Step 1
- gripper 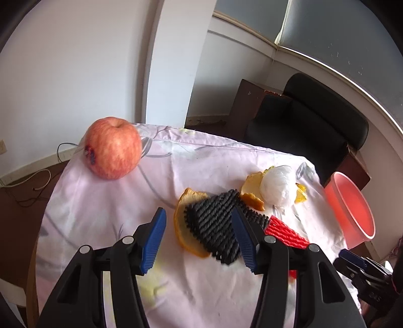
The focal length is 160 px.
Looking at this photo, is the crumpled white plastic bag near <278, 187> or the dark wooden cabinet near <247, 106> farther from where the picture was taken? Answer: The dark wooden cabinet
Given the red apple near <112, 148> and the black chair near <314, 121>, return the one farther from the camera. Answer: The black chair
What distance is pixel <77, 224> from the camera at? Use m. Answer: 0.130 metres
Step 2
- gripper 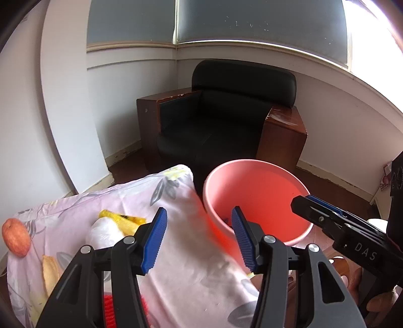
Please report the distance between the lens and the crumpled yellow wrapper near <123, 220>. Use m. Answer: 0.224 metres
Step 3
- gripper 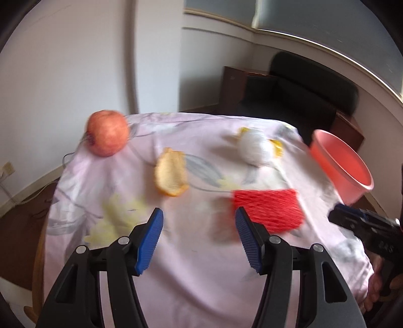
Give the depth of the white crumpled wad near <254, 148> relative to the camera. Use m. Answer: 0.228 metres
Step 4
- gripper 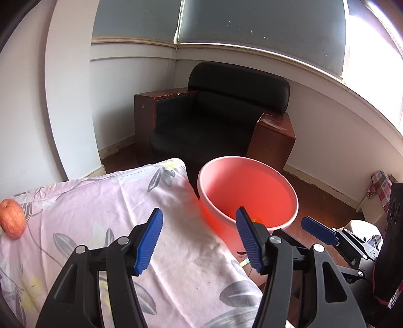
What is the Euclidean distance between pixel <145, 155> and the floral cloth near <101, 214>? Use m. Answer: 0.804 metres
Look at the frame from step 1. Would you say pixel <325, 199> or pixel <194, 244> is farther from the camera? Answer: Pixel <325, 199>
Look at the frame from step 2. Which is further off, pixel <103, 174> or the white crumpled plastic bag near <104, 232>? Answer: Pixel <103, 174>
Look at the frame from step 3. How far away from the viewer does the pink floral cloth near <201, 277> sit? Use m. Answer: 0.128 metres
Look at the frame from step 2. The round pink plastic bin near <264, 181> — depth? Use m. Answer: 0.359 metres
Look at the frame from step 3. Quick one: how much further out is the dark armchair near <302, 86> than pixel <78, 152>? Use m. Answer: 0.657 metres
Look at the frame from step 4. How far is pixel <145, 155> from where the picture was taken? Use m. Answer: 0.998 metres
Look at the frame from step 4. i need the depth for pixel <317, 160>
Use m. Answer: 1.112 metres
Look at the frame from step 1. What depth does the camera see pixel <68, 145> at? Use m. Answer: 0.686 metres
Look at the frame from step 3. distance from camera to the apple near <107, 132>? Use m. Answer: 0.203 metres
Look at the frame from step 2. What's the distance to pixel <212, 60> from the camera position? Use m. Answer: 1.034 metres
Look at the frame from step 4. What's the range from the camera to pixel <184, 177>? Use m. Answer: 0.343 metres
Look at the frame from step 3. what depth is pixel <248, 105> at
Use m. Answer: 0.834 metres
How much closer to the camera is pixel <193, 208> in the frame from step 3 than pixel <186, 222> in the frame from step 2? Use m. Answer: 0.061 metres
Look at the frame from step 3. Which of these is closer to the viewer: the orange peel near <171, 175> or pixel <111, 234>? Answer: Pixel <111, 234>
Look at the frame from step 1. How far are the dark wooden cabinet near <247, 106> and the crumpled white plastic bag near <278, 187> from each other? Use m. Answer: 0.787 metres
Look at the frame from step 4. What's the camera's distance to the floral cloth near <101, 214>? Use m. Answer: 0.239 metres
